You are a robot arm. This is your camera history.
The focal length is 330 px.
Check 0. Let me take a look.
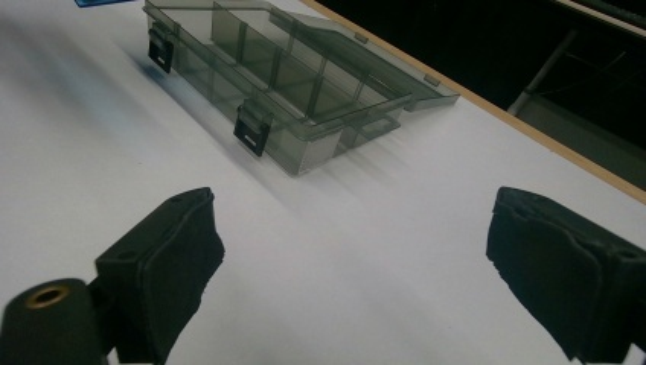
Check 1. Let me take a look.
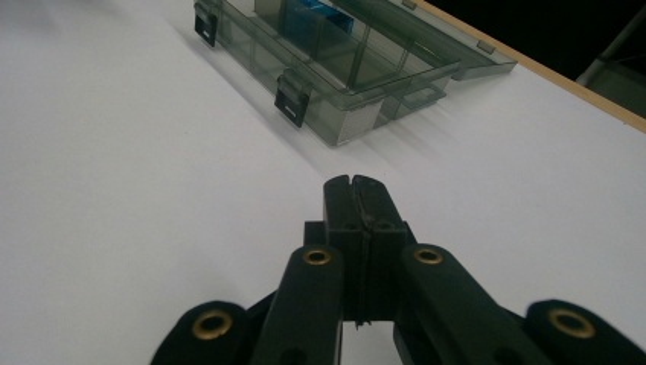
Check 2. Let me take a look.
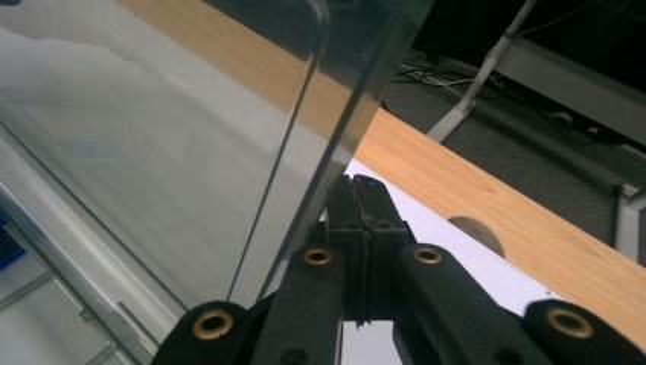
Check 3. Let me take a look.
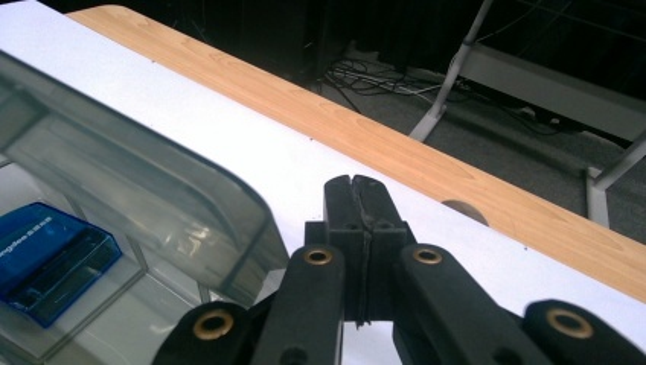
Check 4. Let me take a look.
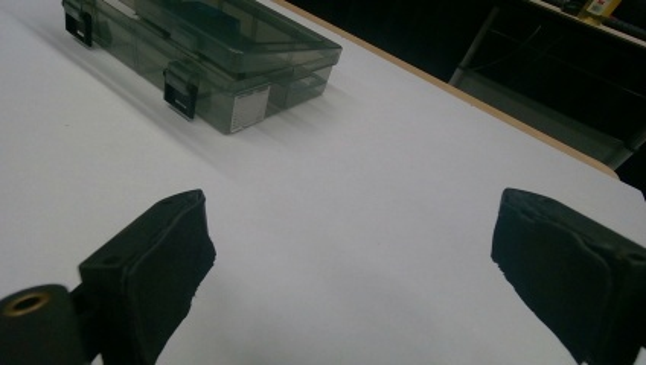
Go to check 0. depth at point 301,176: 22.3 centimeters
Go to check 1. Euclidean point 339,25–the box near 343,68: 7.6 centimeters
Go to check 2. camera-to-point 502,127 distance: 152.5 centimeters
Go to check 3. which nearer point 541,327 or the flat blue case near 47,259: Point 541,327
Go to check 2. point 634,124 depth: 120.5 centimeters
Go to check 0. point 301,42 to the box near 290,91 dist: 8.6 centimeters
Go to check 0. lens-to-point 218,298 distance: 14.8 centimeters
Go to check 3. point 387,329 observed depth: 19.7 centimeters
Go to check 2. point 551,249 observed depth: 25.2 centimeters
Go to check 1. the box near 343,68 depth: 26.6 centimeters
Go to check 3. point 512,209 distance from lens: 31.5 centimeters
